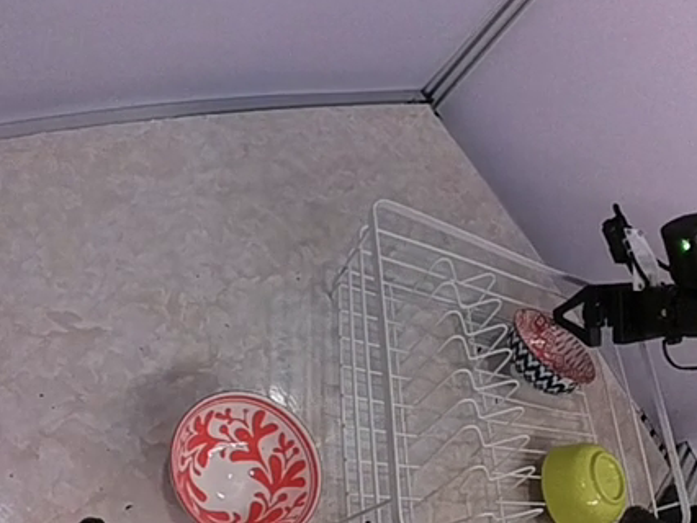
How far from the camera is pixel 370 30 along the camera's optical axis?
0.74 meters

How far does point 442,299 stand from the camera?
67.6 centimetres

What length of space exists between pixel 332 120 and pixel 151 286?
37.9 cm

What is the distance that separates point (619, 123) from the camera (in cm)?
77.9

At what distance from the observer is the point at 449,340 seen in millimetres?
643

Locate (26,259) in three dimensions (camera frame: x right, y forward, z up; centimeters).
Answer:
(-27.0, 43.5, 0.2)

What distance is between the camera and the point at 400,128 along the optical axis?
842 mm

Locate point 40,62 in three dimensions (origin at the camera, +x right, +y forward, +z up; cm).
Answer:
(-29.7, 48.0, 19.1)

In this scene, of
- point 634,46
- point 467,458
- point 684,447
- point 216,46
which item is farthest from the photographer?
point 684,447

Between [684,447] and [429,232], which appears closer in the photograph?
[429,232]

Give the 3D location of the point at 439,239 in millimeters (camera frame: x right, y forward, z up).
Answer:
(115, 726, 28)

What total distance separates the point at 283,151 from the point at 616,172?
19.51 inches

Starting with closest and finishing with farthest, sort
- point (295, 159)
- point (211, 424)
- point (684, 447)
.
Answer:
point (211, 424)
point (295, 159)
point (684, 447)

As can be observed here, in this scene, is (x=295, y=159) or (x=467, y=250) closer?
(x=295, y=159)

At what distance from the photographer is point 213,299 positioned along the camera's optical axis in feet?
1.68

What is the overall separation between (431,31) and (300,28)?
249 mm

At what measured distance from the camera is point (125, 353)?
1.444ft

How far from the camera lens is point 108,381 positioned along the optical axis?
0.42m

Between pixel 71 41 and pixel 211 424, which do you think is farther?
pixel 71 41

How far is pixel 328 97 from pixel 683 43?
519mm

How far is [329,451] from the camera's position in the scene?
0.49m

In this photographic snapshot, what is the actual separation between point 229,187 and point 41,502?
368 mm

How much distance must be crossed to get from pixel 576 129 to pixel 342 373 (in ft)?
1.82
